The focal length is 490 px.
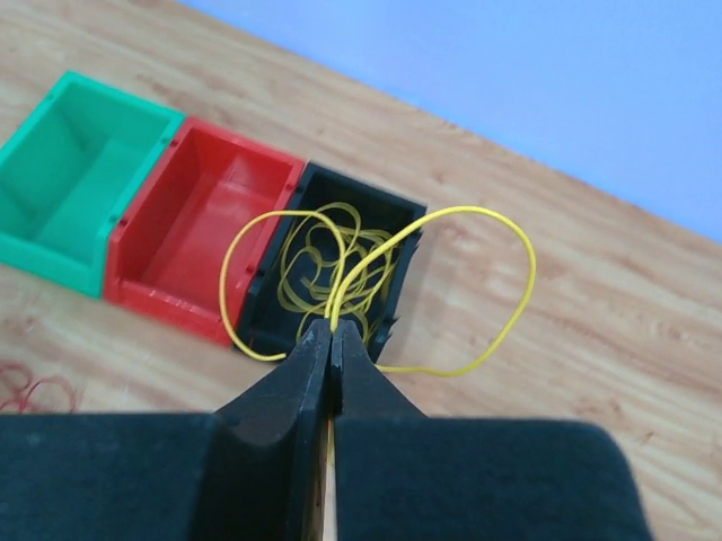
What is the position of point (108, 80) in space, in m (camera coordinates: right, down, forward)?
(-0.288, -0.217, 0.545)

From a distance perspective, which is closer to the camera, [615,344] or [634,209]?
[615,344]

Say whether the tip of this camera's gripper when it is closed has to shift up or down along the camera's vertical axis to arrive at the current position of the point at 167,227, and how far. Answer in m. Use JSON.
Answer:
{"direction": "up", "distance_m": 0.062}

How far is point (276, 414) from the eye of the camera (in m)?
0.08

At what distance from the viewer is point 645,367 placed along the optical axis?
20.35 inches

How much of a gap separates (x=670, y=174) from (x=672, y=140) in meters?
0.05

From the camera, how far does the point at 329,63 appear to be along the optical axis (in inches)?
23.93

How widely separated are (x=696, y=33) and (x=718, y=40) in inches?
0.74

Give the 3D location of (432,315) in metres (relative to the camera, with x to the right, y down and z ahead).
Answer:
(0.073, 0.046, 0.499)

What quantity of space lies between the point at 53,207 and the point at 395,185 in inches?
13.96

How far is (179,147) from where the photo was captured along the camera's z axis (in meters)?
0.44

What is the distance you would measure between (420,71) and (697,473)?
51.5 cm

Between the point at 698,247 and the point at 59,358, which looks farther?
the point at 698,247

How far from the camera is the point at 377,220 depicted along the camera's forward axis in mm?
482

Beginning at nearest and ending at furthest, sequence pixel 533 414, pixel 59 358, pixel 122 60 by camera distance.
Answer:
pixel 59 358, pixel 533 414, pixel 122 60

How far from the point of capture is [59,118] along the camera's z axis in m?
0.44

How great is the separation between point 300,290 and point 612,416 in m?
0.34

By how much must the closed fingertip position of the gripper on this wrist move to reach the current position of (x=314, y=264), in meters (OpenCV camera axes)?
(-0.040, -0.025, 0.344)

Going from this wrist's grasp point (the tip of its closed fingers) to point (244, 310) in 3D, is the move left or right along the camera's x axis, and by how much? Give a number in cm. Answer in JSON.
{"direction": "left", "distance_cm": 8.9}

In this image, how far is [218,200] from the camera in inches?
19.87

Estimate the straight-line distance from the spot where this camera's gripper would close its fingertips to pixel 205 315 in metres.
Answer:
0.29

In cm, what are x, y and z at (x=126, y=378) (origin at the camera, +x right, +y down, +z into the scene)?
(-20.7, 9.5, 42.4)

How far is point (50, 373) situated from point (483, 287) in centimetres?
42.1

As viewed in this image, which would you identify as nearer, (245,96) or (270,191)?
(270,191)

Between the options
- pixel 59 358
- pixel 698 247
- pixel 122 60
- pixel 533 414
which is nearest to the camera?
pixel 59 358

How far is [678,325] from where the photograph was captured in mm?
546

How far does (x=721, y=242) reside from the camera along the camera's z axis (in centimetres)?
60.7
